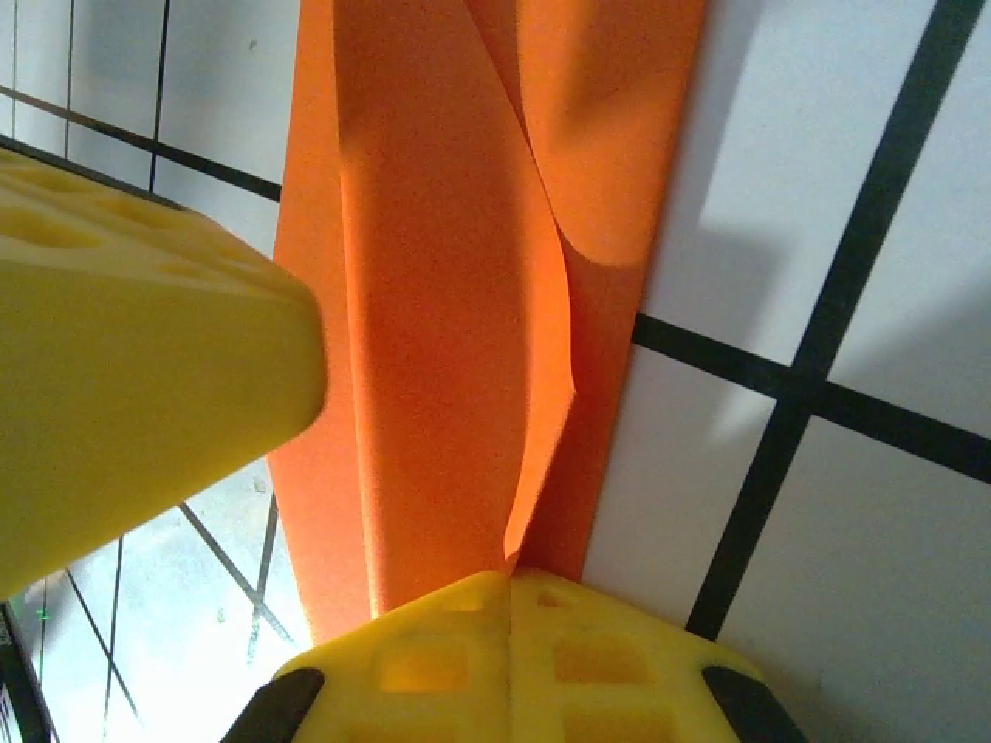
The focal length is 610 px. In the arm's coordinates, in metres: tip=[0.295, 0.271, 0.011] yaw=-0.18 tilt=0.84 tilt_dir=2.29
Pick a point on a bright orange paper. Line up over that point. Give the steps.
Bright orange paper: at (497, 174)
Where the gripper would land: (524, 597)
Gap right in the picture ≈ 0.002 m
Gap up in the picture ≈ 0.064 m
Picture right, in the arm's axes = (cos(yaw), sin(yaw)) = (cos(-0.18), sin(-0.18)) = (0.984, -0.179)
Picture up, in the arm's axes = (-sin(yaw), cos(yaw)) = (0.179, 0.984)
Move = gap right · picture right + gap up · picture up = 0.002 · (0.984, -0.179) + 0.064 · (0.179, 0.984) = (0.013, 0.063) m
New position = tip + move = (0.295, 0.271) + (0.013, 0.063) = (0.308, 0.334) m
Length of the move = √(0.013² + 0.063²) = 0.064 m
Lined up before moving (within 0.02 m)? 0.064 ≥ 0.02, so no
